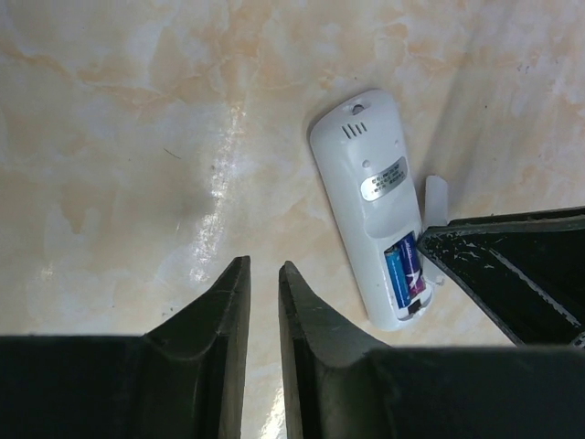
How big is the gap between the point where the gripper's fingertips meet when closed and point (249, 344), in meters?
0.078

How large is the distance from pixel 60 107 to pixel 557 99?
11.52 inches

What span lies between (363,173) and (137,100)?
99mm

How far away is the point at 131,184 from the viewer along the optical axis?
0.490ft

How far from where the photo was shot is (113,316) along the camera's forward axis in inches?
6.48

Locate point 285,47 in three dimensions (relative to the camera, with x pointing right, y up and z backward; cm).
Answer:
(-0.3, 7.1, -16.2)

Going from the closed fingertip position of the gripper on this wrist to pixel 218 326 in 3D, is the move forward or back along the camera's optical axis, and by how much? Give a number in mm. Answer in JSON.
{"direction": "back", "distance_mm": 63}

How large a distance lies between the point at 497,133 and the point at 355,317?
144mm

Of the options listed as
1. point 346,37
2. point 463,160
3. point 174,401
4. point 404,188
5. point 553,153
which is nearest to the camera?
point 174,401

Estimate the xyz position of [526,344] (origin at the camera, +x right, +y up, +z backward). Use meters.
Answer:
(0.102, -0.055, -0.180)

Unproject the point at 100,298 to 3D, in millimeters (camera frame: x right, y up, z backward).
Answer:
(-80, -33, -158)

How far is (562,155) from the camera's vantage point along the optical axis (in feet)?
0.981

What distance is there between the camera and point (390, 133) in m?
0.181

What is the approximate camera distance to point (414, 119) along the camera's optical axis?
0.213 metres

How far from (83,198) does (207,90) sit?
0.063 meters

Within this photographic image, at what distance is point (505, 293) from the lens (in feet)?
0.625

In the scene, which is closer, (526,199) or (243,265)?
(243,265)

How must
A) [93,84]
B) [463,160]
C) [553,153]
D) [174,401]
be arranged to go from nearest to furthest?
[174,401]
[93,84]
[463,160]
[553,153]

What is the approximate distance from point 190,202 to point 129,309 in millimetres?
54

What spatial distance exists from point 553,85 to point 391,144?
0.155m

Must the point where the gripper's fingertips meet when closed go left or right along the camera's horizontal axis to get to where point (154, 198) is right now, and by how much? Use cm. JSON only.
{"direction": "left", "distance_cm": 4.4}

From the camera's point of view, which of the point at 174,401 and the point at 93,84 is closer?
the point at 174,401

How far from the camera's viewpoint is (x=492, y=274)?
194 mm

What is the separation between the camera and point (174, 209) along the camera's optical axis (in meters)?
0.162

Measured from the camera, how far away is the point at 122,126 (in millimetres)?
141

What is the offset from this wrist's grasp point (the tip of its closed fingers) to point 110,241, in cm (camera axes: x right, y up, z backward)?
(-6.1, 1.0, -0.4)
